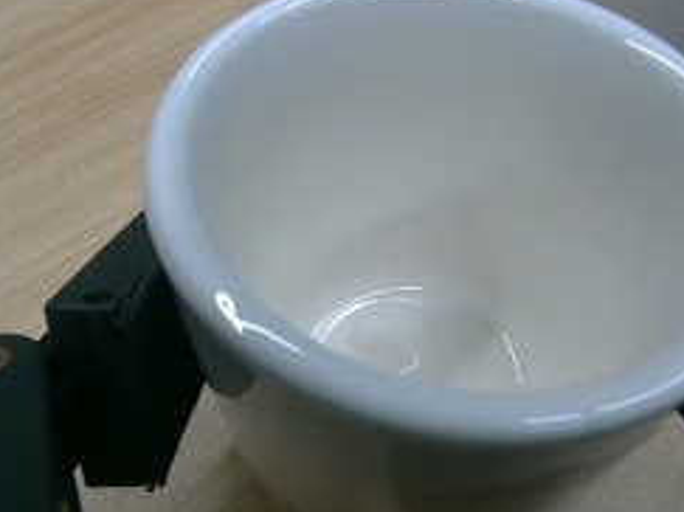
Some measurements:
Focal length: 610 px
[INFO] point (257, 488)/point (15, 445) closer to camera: point (15, 445)
